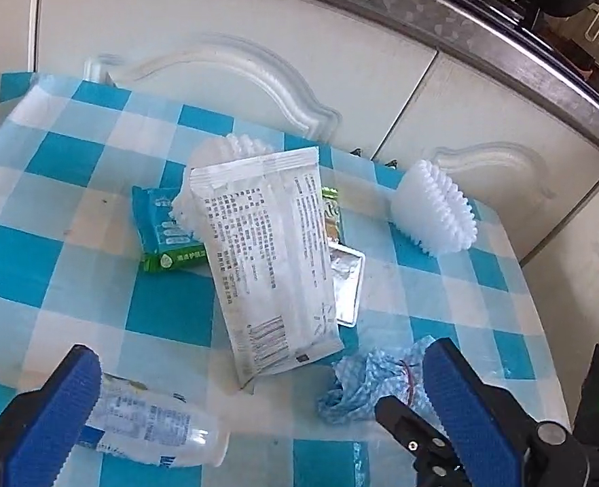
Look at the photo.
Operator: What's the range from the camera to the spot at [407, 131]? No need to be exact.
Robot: 0.47 m
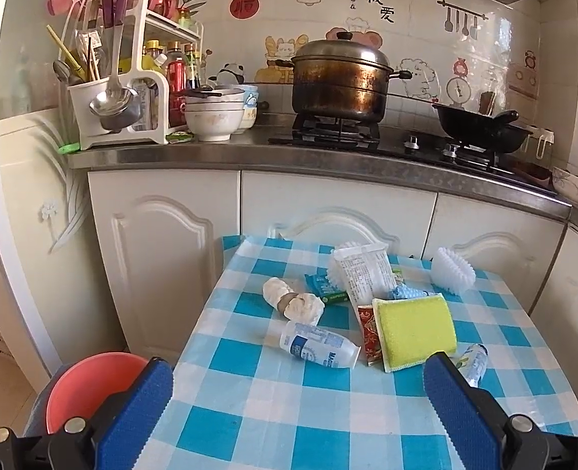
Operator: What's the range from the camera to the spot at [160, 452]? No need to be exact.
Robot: 0.22 m
